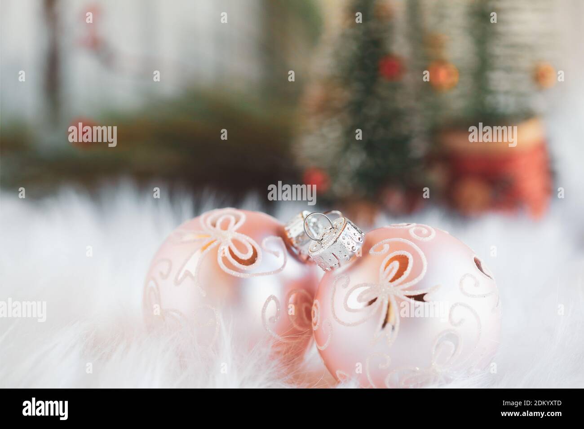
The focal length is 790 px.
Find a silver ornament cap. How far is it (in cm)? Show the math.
Pixel: (303, 230)
Edges: (291, 246), (330, 210)
Apparent span = √((330 − 291)² + (246 − 210)²) = 53 px
Physical span ≈ 1.8 cm
Depth = focal length × physical span ÷ apparent span = 790 × 1.8 ÷ 53 = 26.8 cm
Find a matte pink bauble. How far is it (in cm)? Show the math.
Pixel: (407, 311)
Edges: (314, 329), (498, 295)
Apparent span = √((498 − 314)² + (329 − 295)²) = 187 px
Physical span ≈ 5.7 cm
Depth = focal length × physical span ÷ apparent span = 790 × 5.7 ÷ 187 = 24.1 cm
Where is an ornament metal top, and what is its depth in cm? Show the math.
Pixel: (335, 243)
Edges: (309, 255), (360, 229)
Apparent span = √((360 − 309)² + (255 − 229)²) = 57 px
Physical span ≈ 1.8 cm
Depth = focal length × physical span ÷ apparent span = 790 × 1.8 ÷ 57 = 24.9 cm
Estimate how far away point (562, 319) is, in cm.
28.9
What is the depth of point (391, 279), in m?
0.24
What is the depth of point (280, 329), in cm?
25.8
